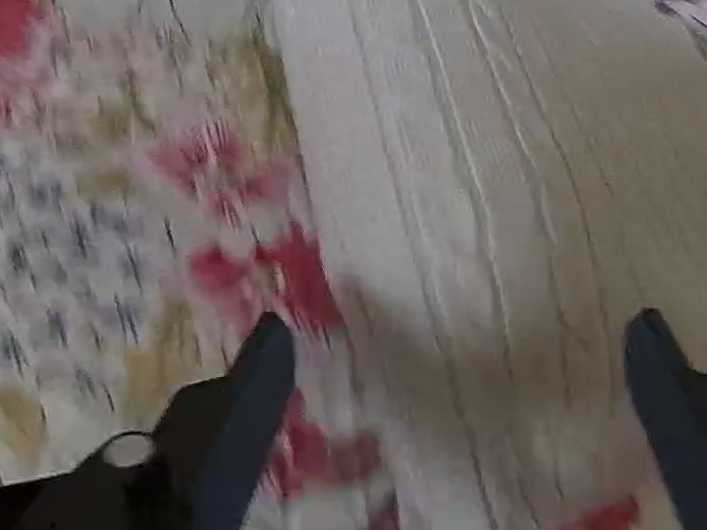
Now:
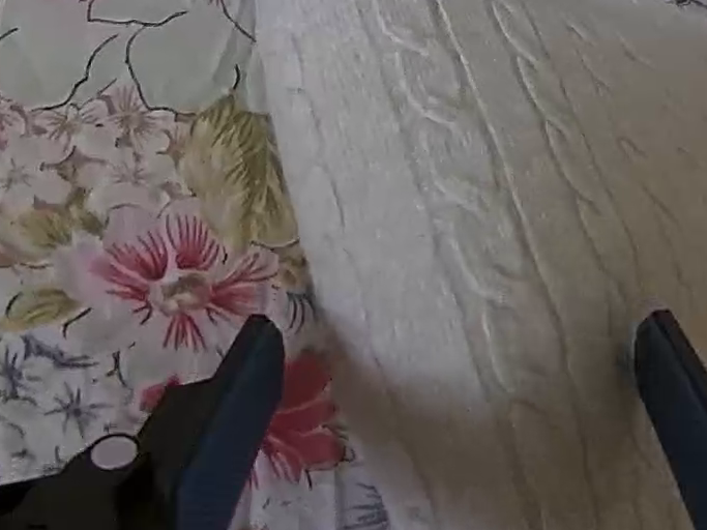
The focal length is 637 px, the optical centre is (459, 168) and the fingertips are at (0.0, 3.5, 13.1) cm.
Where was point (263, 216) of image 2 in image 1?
[284, 130]
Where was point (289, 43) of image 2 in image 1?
[295, 10]
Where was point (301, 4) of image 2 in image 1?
out of view
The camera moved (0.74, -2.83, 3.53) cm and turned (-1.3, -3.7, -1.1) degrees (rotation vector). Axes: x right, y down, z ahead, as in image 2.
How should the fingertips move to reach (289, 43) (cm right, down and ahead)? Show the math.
Same point in image 1: (295, 10)
Lens distortion: too large to triangulate
Estimated depth ~ 14.4 cm
Right of the camera ~ -4.0 cm
Down from the camera ~ -2.9 cm
Offset = (right, down, depth) - fingertips = (-4.0, -2.9, 14.4) - (0.0, 3.5, 13.1) = (-4.0, -6.4, 1.3) cm
Between the fingers? no
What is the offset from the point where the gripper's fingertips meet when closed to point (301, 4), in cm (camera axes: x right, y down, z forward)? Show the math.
Same point in image 1: out of view, so can't triangulate
Estimated depth ~ 14.7 cm
Right of the camera ~ -3.8 cm
Down from the camera ~ -4.0 cm
Offset = (right, down, depth) - fingertips = (-3.8, -4.0, 14.7) - (0.0, 3.5, 13.1) = (-3.8, -7.5, 1.6) cm
Between the fingers? no
